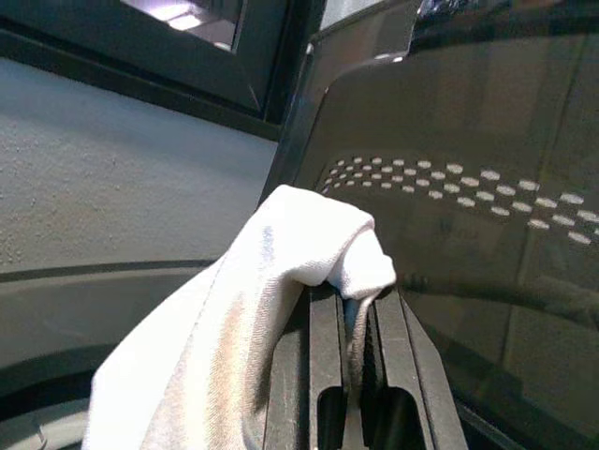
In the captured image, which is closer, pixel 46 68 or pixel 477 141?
pixel 477 141

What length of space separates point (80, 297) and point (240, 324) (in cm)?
27.0

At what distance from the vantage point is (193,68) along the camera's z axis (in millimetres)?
499

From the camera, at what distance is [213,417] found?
2.99 inches

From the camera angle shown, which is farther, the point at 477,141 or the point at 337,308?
the point at 477,141

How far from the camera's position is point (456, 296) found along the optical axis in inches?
9.82

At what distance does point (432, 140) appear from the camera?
10.79 inches

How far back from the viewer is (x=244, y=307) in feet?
0.272

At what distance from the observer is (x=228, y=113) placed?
521 millimetres

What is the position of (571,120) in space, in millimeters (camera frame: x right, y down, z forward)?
(147, -53, 207)

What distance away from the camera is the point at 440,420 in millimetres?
64

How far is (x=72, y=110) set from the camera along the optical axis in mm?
421

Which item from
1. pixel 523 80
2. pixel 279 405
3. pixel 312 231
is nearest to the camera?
pixel 279 405

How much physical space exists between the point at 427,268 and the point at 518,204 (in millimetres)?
72

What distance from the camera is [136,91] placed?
0.442m

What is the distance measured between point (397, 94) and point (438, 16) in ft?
0.195

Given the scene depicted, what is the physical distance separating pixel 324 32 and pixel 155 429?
14.59 inches

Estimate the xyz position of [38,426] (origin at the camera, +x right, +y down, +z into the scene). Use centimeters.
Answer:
(-19.8, 15.6, 28.9)

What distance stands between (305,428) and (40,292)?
11.40 inches

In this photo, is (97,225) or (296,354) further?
(97,225)

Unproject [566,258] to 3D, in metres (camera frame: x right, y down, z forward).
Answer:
(0.143, 0.021, 0.204)

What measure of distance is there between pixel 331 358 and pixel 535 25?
24.8 centimetres

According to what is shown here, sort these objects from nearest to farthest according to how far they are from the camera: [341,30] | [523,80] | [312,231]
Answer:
1. [312,231]
2. [523,80]
3. [341,30]
